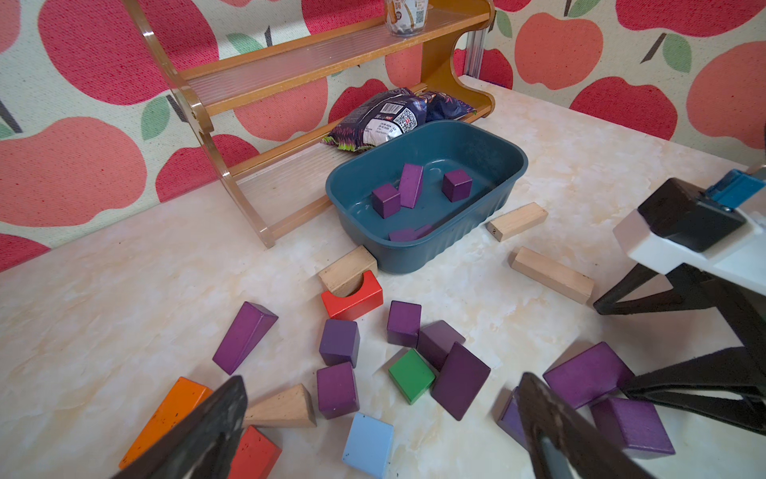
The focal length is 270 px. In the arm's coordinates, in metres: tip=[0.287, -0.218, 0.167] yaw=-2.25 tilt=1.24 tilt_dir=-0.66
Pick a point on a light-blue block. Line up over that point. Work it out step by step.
Light-blue block: at (368, 440)
Where the gripper would land: (389, 448)
Error right in the picture ≈ -0.015 m
Error up in the picture ≈ 0.004 m
Picture right, in the arm's axes = (cos(yaw), sin(yaw)) = (cos(-2.25), sin(-2.25)) = (-0.628, -0.778)
Picture up, in the arm's axes = (-sin(yaw), cos(yaw)) = (0.778, -0.628)
Move = error right × picture right + error up × picture up = -0.015 × (-0.628, -0.778) + 0.004 × (0.778, -0.628) = (0.013, 0.009) m
Goal = tip + move = (0.287, -0.218) + (0.013, 0.009) = (0.300, -0.209) m
Length of the move = √(0.013² + 0.009²) = 0.016 m
Already lined up (within 0.02 m)? 0.016 < 0.02, so yes
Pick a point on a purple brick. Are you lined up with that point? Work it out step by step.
Purple brick: at (338, 389)
Where the gripper would land: (389, 448)
Error right in the picture ≈ -0.040 m
Error up in the picture ≈ 0.035 m
Picture right, in the arm's axes = (cos(yaw), sin(yaw)) = (cos(-2.25), sin(-2.25)) = (-0.628, -0.778)
Picture up, in the arm's axes = (-sin(yaw), cos(yaw)) = (0.778, -0.628)
Move = error right × picture right + error up × picture up = -0.040 × (-0.628, -0.778) + 0.035 × (0.778, -0.628) = (0.052, 0.009) m
Goal = tip + move = (0.287, -0.218) + (0.052, 0.009) = (0.339, -0.209) m
Length of the move = √(0.052² + 0.009²) = 0.053 m
Lined up (within 0.02 m)? 0.053 ≥ 0.02, so no
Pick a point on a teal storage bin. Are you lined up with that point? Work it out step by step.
Teal storage bin: at (419, 253)
Where the gripper would land: (389, 448)
Error right in the picture ≈ 0.035 m
Error up in the picture ≈ 0.148 m
Picture right, in the arm's axes = (cos(yaw), sin(yaw)) = (cos(-2.25), sin(-2.25)) = (-0.628, -0.778)
Picture up, in the arm's axes = (-sin(yaw), cos(yaw)) = (0.778, -0.628)
Move = error right × picture right + error up × picture up = 0.035 × (-0.628, -0.778) + 0.148 × (0.778, -0.628) = (0.093, -0.120) m
Goal = tip + move = (0.287, -0.218) + (0.093, -0.120) = (0.380, -0.338) m
Length of the move = √(0.093² + (-0.120)²) = 0.152 m
Lined up (within 0.02 m)? 0.152 ≥ 0.02, so no
